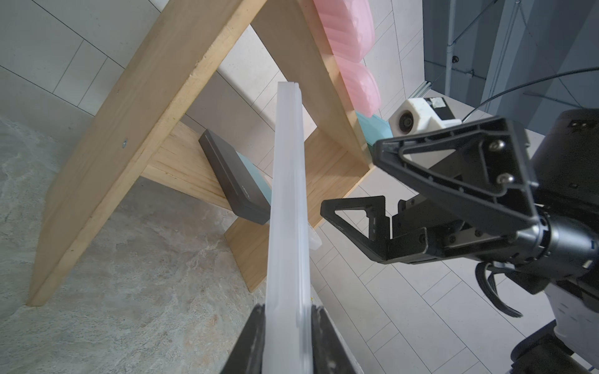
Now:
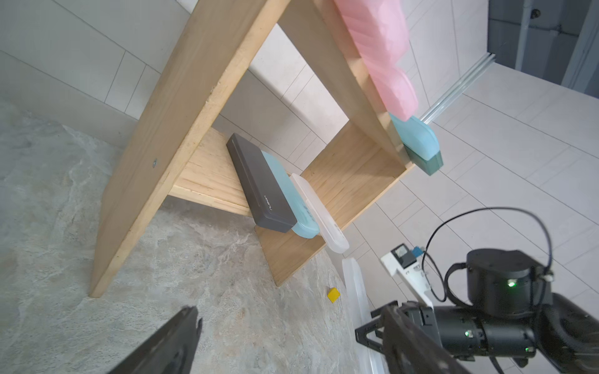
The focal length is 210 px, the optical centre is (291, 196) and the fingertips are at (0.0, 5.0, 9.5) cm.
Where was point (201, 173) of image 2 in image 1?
[175, 160]
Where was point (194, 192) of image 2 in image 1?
[169, 175]
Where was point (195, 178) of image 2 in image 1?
[170, 163]
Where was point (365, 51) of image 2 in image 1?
[337, 47]
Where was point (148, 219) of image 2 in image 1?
[115, 204]
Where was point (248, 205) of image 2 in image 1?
[225, 196]
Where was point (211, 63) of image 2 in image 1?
[193, 41]
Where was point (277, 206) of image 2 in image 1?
[254, 196]
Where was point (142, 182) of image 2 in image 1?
[108, 165]
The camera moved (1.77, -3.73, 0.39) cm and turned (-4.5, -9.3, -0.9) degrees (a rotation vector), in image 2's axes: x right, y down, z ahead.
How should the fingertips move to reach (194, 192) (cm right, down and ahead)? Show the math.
In image 1: (169, 175)
Lens distortion: small
With the camera's turn undone = (169, 175) rotated by (4.5, 9.3, 0.9) degrees = (210, 159)
Disparity in y = 159 − 192 = -33 px
Pixels from centre = 159 − 196 = -37 px
Depth = (focal length × move down − pixels from centre × move ahead) / disparity = (210 × (-3.73) − (-37) × 0.39) / (-33) = (-783.3 − (-14.43)) / (-33) = -768.87 / (-33) = 23.3 cm
Right of the camera = (x − centre x) × depth / focal length = (194 − 291) × 23.3 / 210 = -10.8 cm
Down from the camera = (y − centre y) × depth / focal length = (192 − 196) × 23.3 / 210 = -0.4 cm
Offset = (right, down, depth) − fingertips = (-10.8, -0.4, 23.3) − (0.0, 5.0, 9.5) = (-10.8, -5.4, 13.8) cm
If I closed now, would that point be between the fingertips? no
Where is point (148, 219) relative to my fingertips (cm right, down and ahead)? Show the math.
In image 1: (115, 204)
Lens distortion: small
With the camera's turn undone = (115, 204) rotated by (4.5, 9.3, 0.9) degrees = (166, 185)
Disparity in y = 185 − 219 = -34 px
Pixels from centre = 185 − 196 = -11 px
Depth = (focal length × move down − pixels from centre × move ahead) / disparity = (210 × (-3.73) − (-11) × 0.39) / (-34) = (-783.3 − (-4.29)) / (-34) = -779.01 / (-34) = 22.9 cm
Right of the camera ≈ -15.5 cm
Down from the camera ≈ 2.3 cm
Offset = (right, down, depth) − fingertips = (-15.5, 2.3, 22.9) − (0.0, 5.0, 9.5) = (-15.5, -2.7, 13.4) cm
If I closed now, would that point be between the fingertips? no
